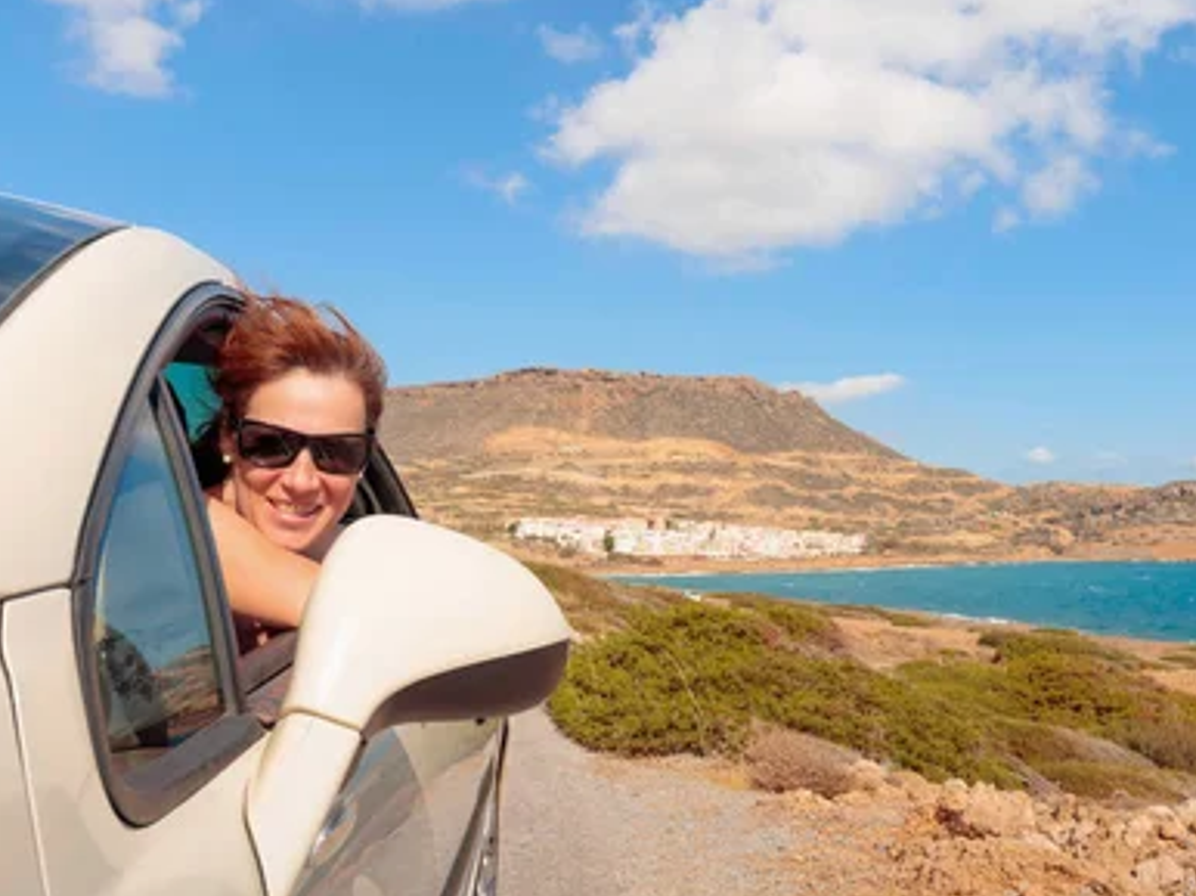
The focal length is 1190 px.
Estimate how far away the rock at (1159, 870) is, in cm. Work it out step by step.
Edge pixels: (1132, 876), (1194, 872)
True size ≈ 28.0 cm
Size in pixels = √((1194 - 1132)² + (876 - 872)²) = 62 px
Depth = focal length × true size / size in pixels = 1190 × 28.0 / 62 = 537.4 cm
